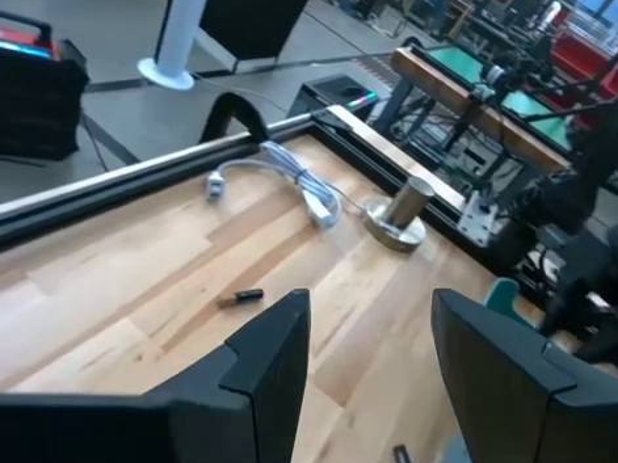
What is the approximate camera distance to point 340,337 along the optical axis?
40.9 centimetres

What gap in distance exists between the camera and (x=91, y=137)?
6.191 ft

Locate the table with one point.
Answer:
(113, 290)

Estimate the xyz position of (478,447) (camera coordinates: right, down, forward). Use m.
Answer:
(0.033, 0.042, 0.079)

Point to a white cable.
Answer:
(295, 179)

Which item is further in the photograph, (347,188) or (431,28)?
(431,28)

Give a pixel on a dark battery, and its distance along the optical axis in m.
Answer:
(242, 297), 0.386 m

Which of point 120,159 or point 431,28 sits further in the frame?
point 431,28

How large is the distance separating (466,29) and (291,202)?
2.83 m

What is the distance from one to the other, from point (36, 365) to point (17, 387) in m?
0.02

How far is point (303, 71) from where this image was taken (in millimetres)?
3676

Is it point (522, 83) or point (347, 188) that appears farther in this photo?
point (522, 83)

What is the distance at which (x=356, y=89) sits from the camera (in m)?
2.01

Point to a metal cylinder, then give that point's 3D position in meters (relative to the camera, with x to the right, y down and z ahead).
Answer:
(403, 210), at (0.127, -0.028, 0.561)

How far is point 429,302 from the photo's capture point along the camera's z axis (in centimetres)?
50.8

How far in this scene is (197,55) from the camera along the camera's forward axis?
2.95m

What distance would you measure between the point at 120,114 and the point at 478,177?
7.072 feet

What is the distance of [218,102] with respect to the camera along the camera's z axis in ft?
1.96

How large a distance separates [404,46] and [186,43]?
4.458 feet

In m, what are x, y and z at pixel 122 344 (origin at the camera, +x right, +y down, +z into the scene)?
(-0.135, 0.082, 0.316)

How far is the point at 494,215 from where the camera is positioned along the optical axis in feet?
2.40
